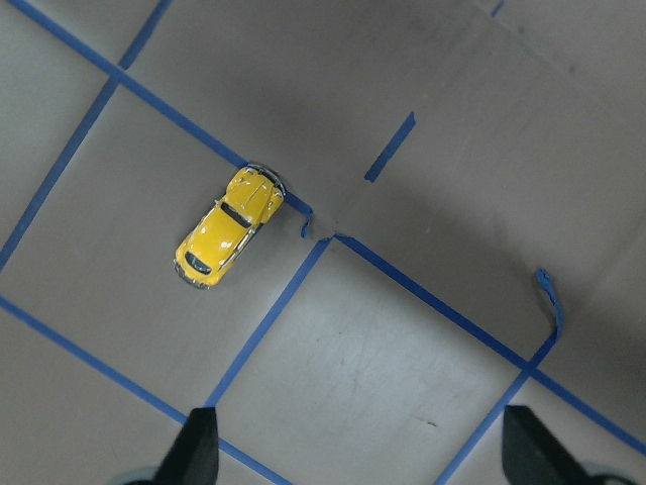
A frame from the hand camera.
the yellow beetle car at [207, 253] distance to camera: 16 in
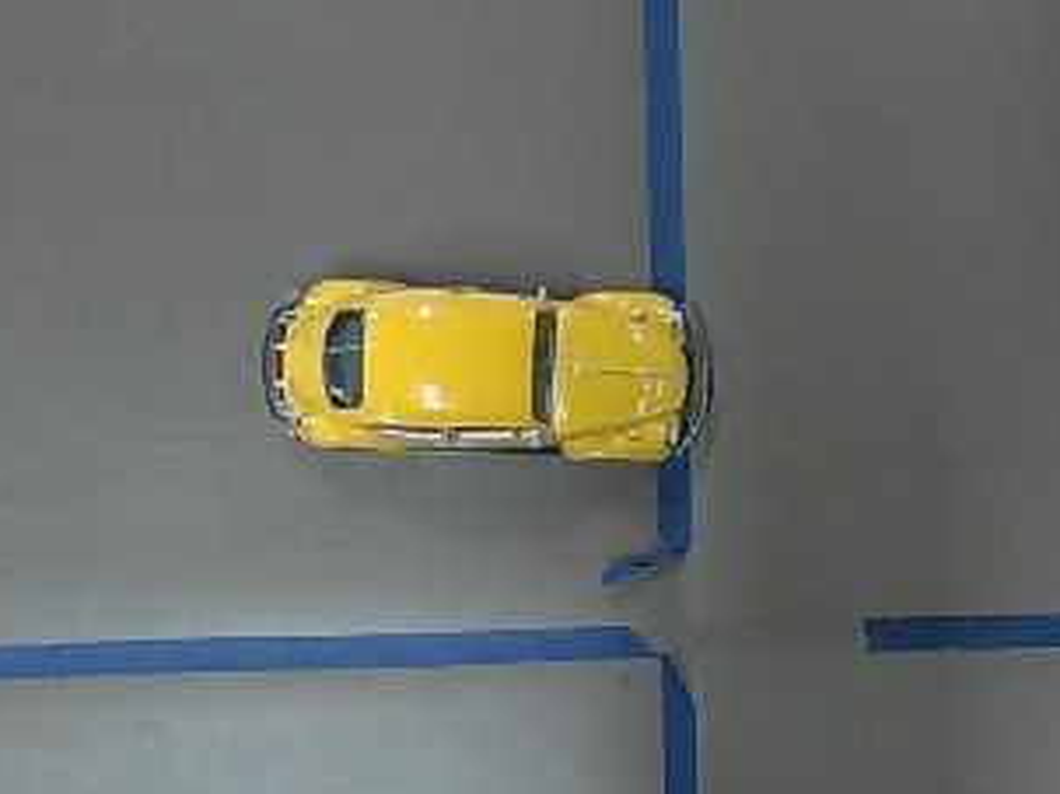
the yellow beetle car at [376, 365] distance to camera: 17 in
